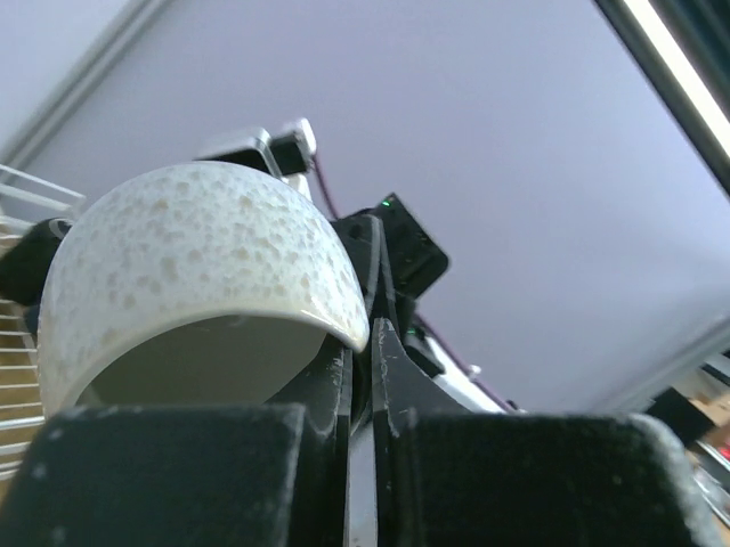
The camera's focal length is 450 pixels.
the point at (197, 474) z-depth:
1.2in
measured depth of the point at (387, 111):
28.5in
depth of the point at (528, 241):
30.3in
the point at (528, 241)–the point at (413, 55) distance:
14.2in
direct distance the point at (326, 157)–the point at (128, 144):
13.4in
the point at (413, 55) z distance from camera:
27.6in
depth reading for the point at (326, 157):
29.3in
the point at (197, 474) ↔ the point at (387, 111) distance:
29.4in
